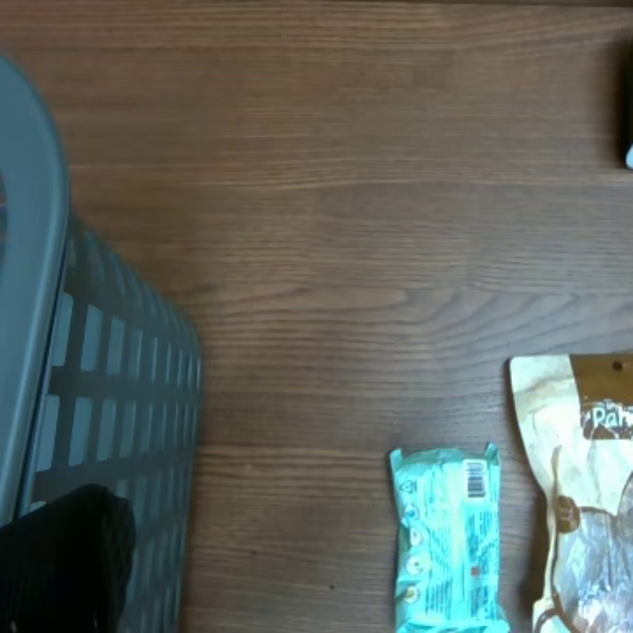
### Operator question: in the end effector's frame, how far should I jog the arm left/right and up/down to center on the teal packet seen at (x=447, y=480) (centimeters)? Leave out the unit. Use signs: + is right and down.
[+3.5, +20.2]

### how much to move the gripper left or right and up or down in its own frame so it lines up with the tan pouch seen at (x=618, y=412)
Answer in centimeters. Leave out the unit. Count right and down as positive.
[+15.2, +15.7]

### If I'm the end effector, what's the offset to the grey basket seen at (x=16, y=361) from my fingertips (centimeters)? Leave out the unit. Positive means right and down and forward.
[-8.7, -0.6, +4.2]

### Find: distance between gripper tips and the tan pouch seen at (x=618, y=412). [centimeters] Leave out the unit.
33.4

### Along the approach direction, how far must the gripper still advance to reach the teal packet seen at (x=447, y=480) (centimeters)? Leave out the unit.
23.5

